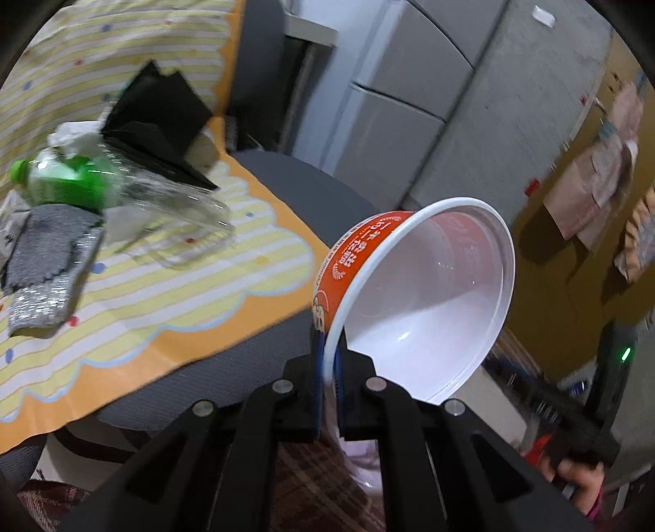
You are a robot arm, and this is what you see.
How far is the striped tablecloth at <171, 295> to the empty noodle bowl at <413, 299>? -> around 18.5 cm
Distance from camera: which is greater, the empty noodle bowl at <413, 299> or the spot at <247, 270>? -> the spot at <247, 270>
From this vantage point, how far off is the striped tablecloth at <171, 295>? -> around 17.0 cm
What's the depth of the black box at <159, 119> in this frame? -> around 21.4 cm
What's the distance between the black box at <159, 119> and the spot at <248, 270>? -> around 23.3 cm
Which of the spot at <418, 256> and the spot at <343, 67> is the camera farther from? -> the spot at <343, 67>
